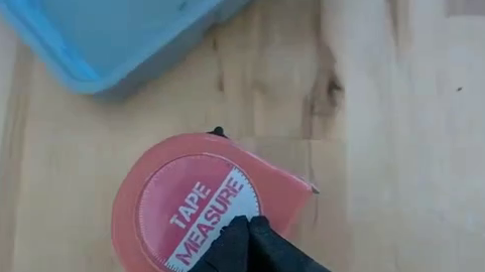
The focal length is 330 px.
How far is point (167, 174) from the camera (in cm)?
10.8
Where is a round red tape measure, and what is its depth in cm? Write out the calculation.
Position in the image: (198, 182)
Endpoints: (112, 239), (273, 166)
Apparent span = sqrt((273 - 112)^2 + (239 - 166)^2) = 177 px
Real span: about 5.9 cm
Depth = focal length * real span / apparent span = 330 * 5.9 / 177 = 11.0 cm
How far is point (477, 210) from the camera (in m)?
0.12
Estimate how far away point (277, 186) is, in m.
0.11
